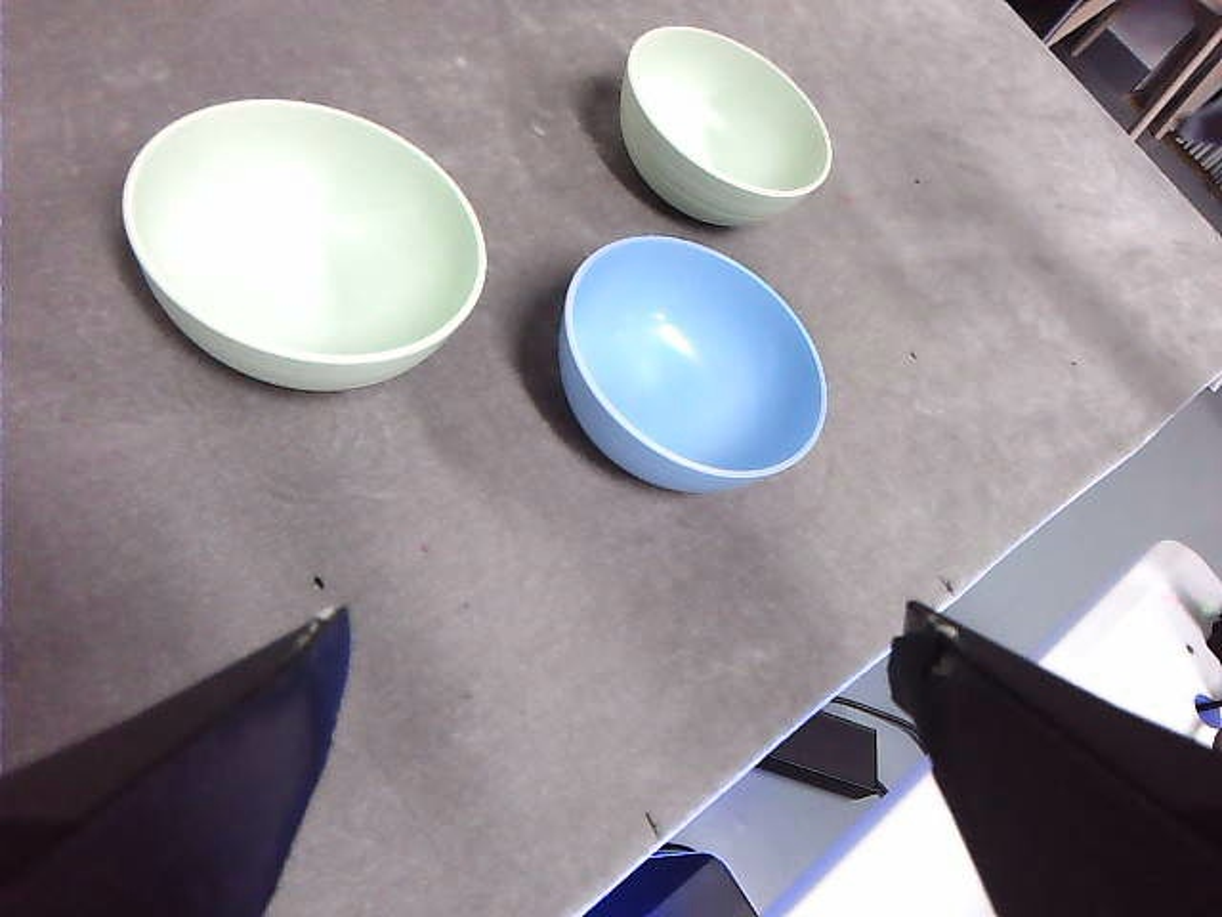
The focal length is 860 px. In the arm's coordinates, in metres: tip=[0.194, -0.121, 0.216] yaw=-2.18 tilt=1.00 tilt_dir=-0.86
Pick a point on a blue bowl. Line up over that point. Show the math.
Blue bowl: pixel (694, 363)
Going straight down, the gripper lands at: (399, 867)
Error right in the picture ≈ 0.117 m
Error up in the picture ≈ 0.249 m
Picture right, in the arm's axes = (cos(yaw), sin(yaw)) = (cos(-2.18), sin(-2.18)) = (-0.572, -0.820)
Picture up, in the arm's axes = (-sin(yaw), cos(yaw)) = (0.820, -0.572)
Move = error right × picture right + error up × picture up = 0.117 × (-0.572, -0.820) + 0.249 × (0.820, -0.572) = (0.137, -0.238) m
Goal = tip + move = (0.194, -0.121) + (0.137, -0.238) = (0.331, -0.359) m
Length of the move = √(0.137² + (-0.238)²) = 0.275 m
Lined up before moving (within 0.02 m)? 0.275 ≥ 0.02, so no
